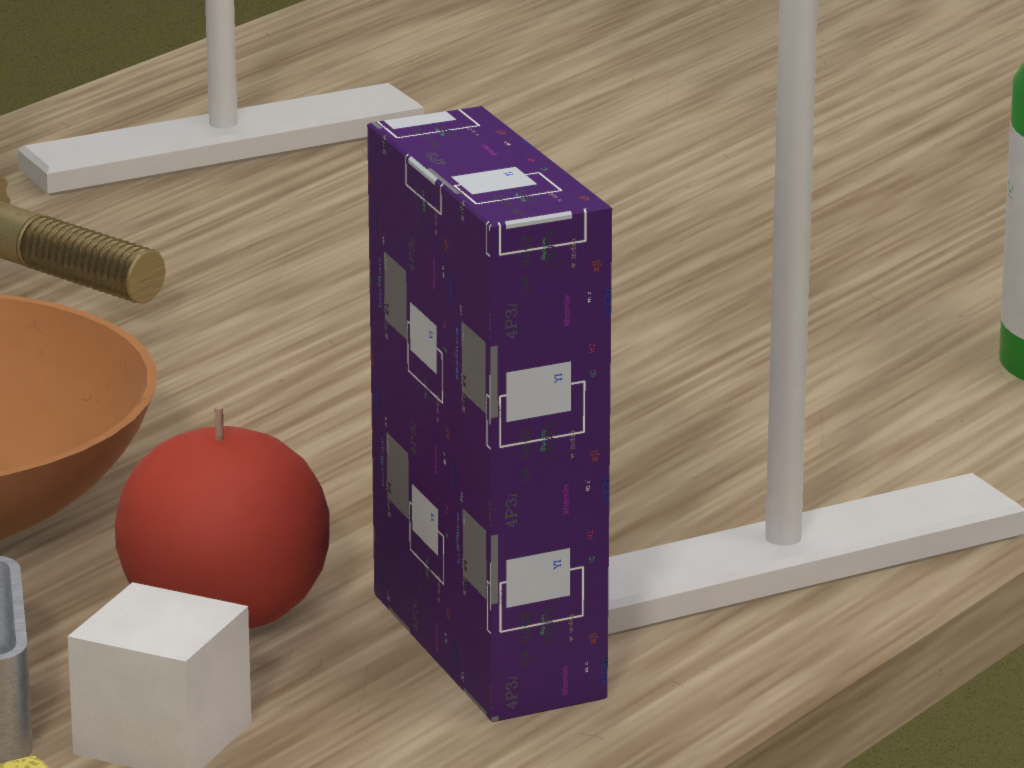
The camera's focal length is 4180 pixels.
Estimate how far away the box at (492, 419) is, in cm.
121.5
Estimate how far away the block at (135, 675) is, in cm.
123.1
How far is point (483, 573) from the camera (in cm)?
118.9
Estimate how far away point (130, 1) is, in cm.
421.7
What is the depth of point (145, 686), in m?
1.166
